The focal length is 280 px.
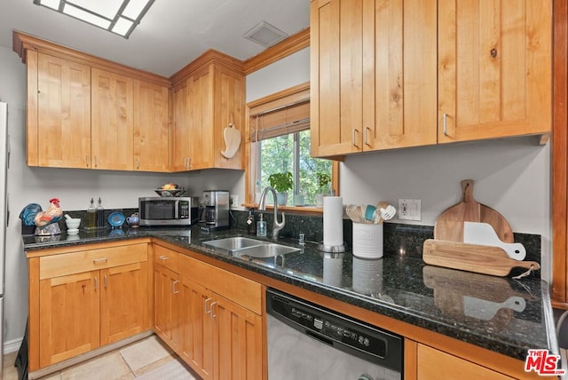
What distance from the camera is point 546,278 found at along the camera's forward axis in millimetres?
1129

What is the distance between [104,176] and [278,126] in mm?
1824

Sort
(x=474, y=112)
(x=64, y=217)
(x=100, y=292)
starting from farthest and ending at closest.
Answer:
1. (x=64, y=217)
2. (x=100, y=292)
3. (x=474, y=112)

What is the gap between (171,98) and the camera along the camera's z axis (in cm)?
293

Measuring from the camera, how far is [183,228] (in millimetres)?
2629

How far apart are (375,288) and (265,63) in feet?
6.53

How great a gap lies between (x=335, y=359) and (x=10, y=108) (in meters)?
3.00

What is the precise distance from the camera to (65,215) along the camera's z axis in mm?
2482

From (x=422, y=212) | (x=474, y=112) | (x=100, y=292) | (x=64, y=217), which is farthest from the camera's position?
(x=64, y=217)

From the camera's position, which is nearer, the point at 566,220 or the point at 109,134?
the point at 566,220

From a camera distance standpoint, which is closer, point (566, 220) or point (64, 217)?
point (566, 220)

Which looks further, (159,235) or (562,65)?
(159,235)

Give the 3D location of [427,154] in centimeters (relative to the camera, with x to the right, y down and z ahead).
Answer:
(74, -18, 145)

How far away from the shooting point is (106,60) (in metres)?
2.47

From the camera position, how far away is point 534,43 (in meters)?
0.93

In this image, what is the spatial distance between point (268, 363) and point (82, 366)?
64.2 inches

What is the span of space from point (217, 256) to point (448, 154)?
1306 mm

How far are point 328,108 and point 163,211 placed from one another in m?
1.91

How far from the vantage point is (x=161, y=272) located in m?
2.22

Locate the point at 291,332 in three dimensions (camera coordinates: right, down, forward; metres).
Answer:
(0.03, 0.60, 1.19)

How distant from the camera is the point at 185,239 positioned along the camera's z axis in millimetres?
2010

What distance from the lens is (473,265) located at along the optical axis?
4.01 ft

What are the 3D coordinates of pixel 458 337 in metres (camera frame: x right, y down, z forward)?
(0.46, 0.39, 0.75)
